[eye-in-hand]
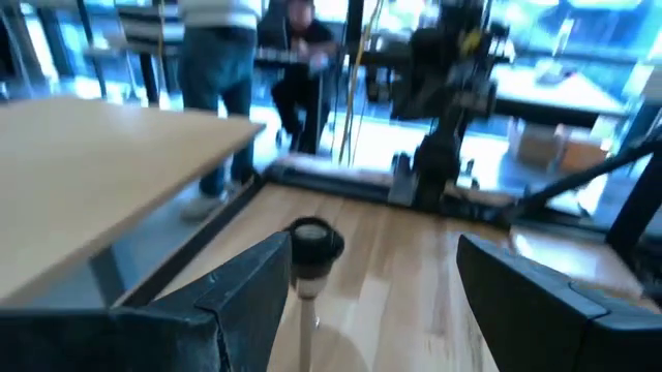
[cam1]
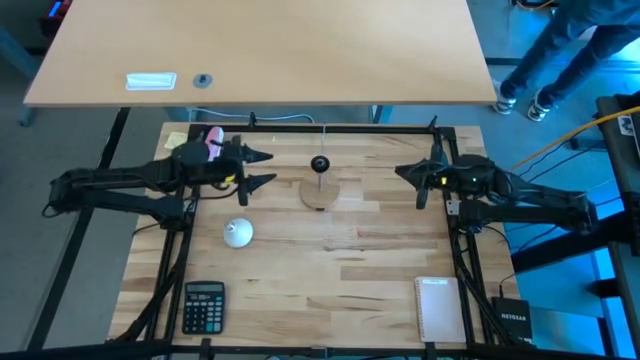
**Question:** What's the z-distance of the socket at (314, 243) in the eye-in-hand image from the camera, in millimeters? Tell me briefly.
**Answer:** Roughly 245 mm.

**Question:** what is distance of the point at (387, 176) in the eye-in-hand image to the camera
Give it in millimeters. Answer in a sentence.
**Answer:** That's 818 mm.

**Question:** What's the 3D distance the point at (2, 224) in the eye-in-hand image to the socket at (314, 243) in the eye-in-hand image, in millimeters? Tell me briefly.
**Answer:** Close to 521 mm.

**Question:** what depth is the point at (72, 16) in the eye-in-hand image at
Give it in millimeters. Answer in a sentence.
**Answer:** The camera is 3208 mm from the point at (72, 16) in the eye-in-hand image.

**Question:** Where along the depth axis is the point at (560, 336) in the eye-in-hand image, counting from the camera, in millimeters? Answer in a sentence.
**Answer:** I'd estimate 60 mm.

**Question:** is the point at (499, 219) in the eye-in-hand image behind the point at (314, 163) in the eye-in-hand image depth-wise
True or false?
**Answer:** false

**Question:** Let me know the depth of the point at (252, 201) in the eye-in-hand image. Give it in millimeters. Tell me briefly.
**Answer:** 703 mm, roughly.

